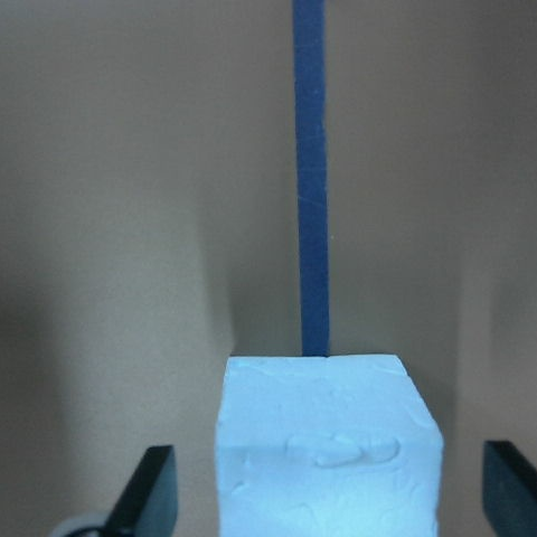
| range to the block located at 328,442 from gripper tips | 0.035 m. |
